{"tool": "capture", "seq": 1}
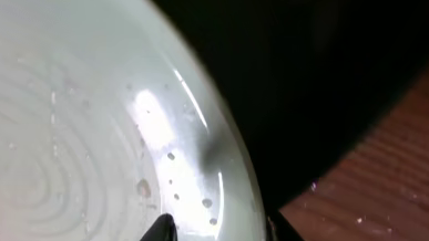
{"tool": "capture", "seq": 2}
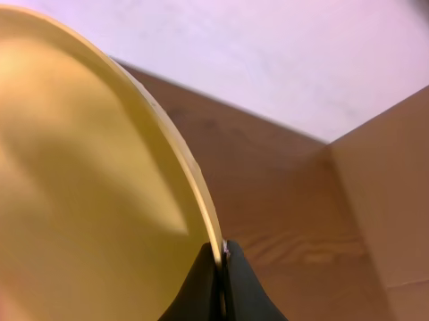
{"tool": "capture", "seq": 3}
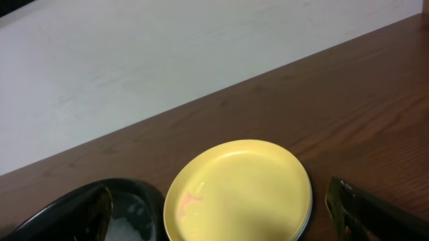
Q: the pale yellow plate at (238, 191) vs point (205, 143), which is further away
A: point (205, 143)
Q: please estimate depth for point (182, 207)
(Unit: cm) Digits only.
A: 30.3
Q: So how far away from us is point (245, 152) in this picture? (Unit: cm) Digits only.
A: 34.2
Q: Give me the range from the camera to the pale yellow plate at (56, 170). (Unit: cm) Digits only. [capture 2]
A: 13.4
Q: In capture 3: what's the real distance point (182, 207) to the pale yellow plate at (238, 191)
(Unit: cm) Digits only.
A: 8.1
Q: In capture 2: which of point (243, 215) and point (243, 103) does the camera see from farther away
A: point (243, 103)
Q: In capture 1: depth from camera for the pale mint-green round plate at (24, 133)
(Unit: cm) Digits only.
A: 11.5
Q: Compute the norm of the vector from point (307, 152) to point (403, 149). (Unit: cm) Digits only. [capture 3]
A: 11.3
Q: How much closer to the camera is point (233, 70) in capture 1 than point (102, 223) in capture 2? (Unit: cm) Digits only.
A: 2.2
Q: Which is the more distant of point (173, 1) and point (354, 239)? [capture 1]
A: point (354, 239)
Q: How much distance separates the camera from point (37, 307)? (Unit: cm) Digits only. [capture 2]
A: 14.9
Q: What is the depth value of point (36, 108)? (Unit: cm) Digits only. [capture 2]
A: 13.1
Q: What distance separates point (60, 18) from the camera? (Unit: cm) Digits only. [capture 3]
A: 52.3
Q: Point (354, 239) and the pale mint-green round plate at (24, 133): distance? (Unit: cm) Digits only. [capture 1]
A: 12.5
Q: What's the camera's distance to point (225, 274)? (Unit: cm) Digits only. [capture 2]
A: 7.2
